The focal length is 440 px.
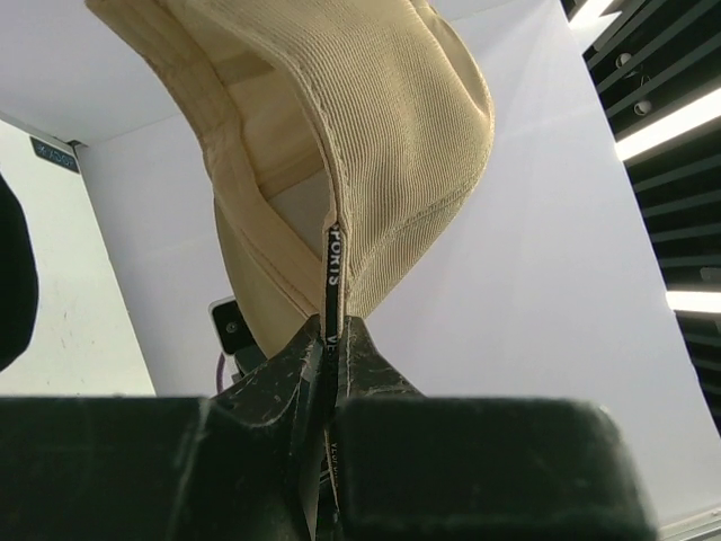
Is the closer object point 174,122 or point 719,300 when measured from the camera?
point 174,122

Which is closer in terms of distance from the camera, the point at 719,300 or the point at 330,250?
the point at 330,250

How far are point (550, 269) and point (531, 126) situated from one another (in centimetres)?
26.9

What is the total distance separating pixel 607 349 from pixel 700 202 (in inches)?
60.54

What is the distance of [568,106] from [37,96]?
2.944ft

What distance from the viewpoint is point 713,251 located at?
188.5cm

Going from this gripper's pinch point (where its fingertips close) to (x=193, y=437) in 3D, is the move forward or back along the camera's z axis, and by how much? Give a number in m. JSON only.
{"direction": "back", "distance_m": 0.114}

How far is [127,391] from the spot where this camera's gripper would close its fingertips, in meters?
0.658

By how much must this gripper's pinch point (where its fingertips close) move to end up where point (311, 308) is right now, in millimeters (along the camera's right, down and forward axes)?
(-9, -5, 8)

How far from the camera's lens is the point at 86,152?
0.843 m

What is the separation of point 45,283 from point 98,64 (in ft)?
1.079

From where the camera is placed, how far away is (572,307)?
0.822 m

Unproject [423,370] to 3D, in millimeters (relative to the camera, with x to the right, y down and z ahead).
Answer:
(133, 178, 827)

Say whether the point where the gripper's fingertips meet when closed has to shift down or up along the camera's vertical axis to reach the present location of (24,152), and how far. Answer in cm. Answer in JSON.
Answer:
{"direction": "up", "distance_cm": 19.7}

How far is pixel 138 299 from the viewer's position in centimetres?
82.3

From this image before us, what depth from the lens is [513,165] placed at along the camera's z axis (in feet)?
2.687

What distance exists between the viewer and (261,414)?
2.69 inches

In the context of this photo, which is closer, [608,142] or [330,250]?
[330,250]

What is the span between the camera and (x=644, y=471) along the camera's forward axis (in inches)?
32.40

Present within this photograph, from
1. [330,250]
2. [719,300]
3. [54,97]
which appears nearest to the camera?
[330,250]

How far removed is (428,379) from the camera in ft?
2.713

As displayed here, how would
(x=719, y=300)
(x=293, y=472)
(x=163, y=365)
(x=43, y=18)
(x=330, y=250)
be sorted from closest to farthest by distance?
(x=293, y=472), (x=330, y=250), (x=43, y=18), (x=163, y=365), (x=719, y=300)

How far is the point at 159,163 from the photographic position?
2.765 ft

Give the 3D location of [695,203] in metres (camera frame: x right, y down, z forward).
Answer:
(1.496, -0.310, 1.903)

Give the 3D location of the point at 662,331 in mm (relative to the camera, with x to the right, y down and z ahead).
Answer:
(583, 107, 820)

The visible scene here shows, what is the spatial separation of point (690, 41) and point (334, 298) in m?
2.369

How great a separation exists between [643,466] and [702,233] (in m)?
1.564
